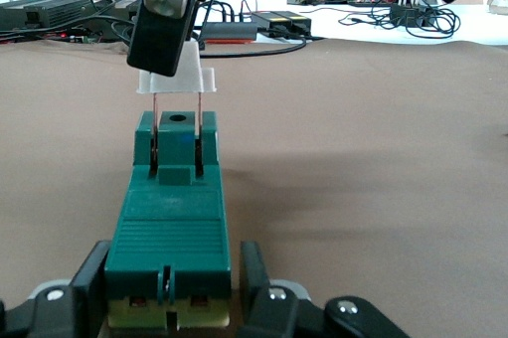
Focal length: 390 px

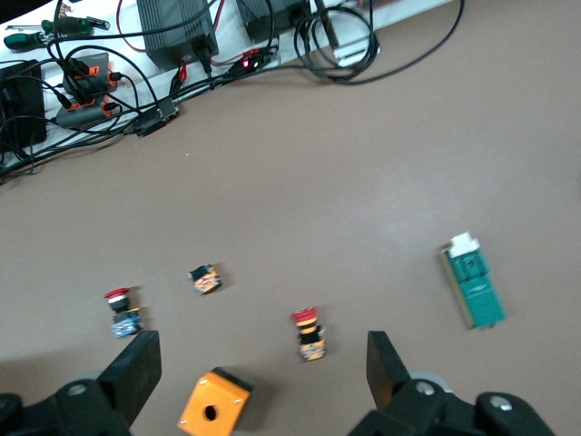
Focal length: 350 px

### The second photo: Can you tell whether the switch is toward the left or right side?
right

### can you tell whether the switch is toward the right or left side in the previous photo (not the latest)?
left

